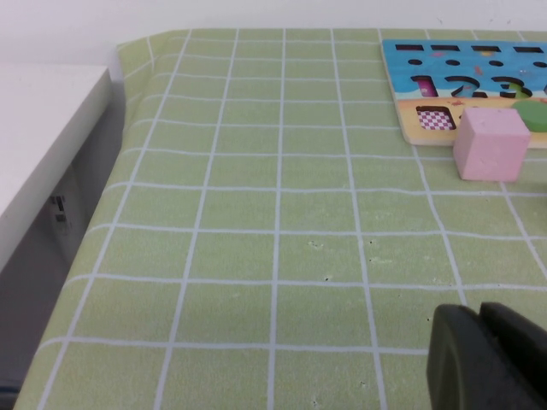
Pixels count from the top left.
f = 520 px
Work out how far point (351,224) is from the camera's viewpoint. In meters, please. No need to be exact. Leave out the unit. 0.36
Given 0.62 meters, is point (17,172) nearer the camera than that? yes
